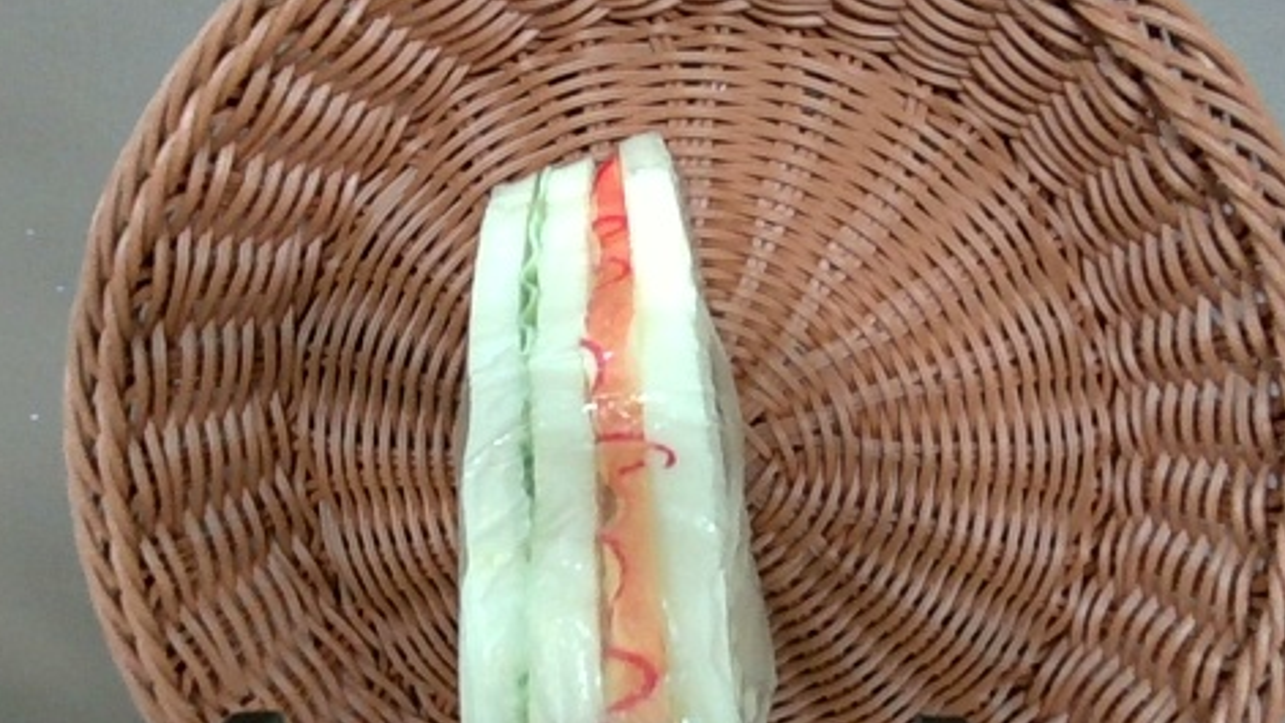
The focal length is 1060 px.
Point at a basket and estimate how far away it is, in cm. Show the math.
Location: (1016, 249)
Opposite edges: (129, 682), (1276, 132)
Apparent size = sqrt((1276 - 129)^2 + (682 - 132)^2) = 1272 px
True size ≈ 29.0 cm
Depth = focal length * true size / apparent size = 1060 * 29.0 / 1272 = 24.2 cm
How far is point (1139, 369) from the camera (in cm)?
26.6
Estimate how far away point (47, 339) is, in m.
0.300
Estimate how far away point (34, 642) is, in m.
0.316
